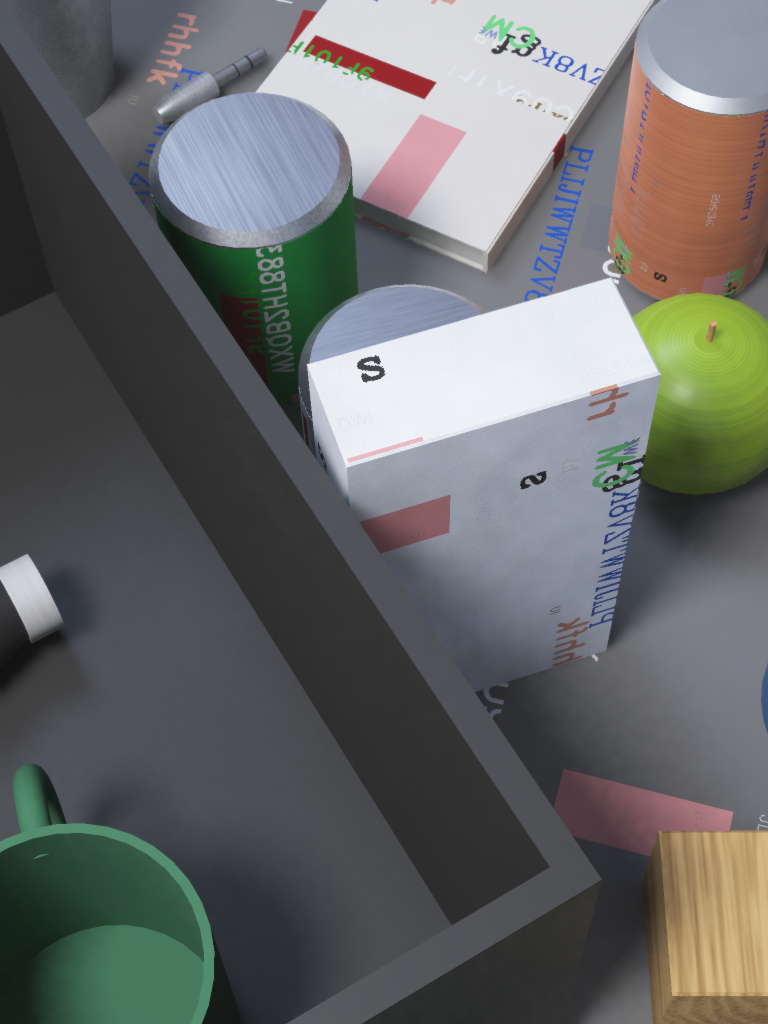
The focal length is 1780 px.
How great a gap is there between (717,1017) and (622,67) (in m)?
0.44

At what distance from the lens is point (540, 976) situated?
495 millimetres

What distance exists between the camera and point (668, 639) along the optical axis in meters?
0.67

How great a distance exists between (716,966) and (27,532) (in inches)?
12.20

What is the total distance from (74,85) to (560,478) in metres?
0.35

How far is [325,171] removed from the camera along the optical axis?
0.64 meters

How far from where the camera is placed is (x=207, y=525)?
2.229 feet

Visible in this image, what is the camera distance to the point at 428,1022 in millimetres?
466

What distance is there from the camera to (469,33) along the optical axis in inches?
31.80

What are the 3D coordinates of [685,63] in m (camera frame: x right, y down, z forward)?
(0.110, -0.163, 0.650)

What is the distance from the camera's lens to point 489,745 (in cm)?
46.5

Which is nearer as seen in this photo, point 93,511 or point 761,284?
point 93,511

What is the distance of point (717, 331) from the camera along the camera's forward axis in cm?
65.2

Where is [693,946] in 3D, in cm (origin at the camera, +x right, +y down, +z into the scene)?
(9.6, 13.5, 55.5)

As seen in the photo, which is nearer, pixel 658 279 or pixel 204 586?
pixel 204 586

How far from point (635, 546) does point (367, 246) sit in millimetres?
181

